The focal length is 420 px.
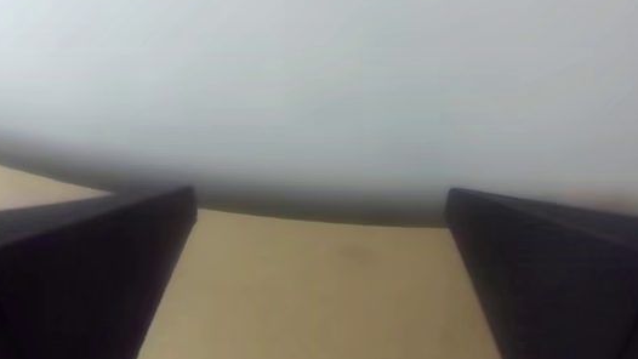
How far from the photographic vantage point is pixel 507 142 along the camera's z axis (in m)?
0.530

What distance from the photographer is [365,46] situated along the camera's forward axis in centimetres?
44.8

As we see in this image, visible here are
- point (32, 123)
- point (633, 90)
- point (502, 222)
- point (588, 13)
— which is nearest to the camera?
point (502, 222)

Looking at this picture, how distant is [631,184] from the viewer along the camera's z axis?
580mm

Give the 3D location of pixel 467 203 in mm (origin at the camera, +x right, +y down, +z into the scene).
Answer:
(37, 7, 100)

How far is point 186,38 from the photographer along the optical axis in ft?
1.507

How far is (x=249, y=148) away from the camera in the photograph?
1.888 feet

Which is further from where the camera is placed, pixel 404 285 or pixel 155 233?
pixel 404 285

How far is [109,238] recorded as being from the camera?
0.072 m

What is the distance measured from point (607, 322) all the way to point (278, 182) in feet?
1.888

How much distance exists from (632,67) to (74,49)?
76.5 cm

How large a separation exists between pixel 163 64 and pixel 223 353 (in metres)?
0.351

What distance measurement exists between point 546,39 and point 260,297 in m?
0.430

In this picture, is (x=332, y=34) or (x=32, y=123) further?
(x=32, y=123)

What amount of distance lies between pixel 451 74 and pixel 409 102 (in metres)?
0.063

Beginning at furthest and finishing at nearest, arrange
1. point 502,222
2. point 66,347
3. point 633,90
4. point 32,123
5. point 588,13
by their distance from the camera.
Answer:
point 32,123 → point 633,90 → point 588,13 → point 502,222 → point 66,347

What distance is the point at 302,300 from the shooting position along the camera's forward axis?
0.418 meters

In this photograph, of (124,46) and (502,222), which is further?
(124,46)

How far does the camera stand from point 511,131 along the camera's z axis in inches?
20.32

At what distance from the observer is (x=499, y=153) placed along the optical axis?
1.785 feet

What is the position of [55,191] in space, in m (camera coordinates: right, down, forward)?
(-0.363, 0.034, 0.496)

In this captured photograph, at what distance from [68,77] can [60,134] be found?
0.134 metres

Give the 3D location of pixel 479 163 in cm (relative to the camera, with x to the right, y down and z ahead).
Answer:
(22.6, -1.7, 56.0)
